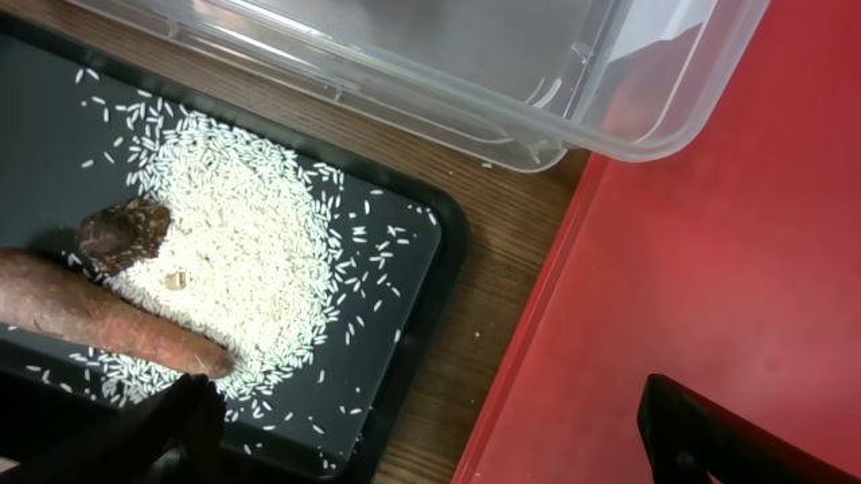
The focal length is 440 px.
The side offset from the fingertips to the black tray near <402, 221> works out to 0.5 inches left.
The black tray near <402, 221> has a depth from the camera of 8.8 inches.
